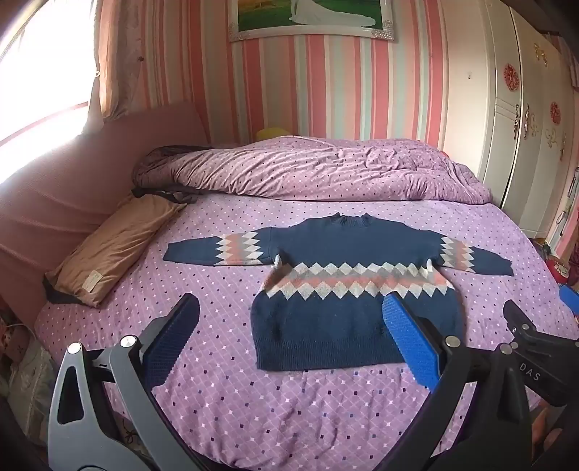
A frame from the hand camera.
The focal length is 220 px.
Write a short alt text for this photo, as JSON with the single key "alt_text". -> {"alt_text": "A navy sweater with a band of diamond shapes laid out flat on a bed, with black gripper fingers in the foreground"}
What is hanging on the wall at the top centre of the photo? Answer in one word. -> Picture
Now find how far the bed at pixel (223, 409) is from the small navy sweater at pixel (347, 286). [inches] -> 16.4
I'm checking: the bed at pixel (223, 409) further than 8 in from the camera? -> yes
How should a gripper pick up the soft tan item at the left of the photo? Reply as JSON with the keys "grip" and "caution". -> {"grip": "Pinch a good fold of the fabric near the middle of an edge and lift slowly", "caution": "Avoid snagging or dragging the cloth underneath it"}
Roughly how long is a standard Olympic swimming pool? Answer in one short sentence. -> An Olympic swimming pool is 50 metres long.
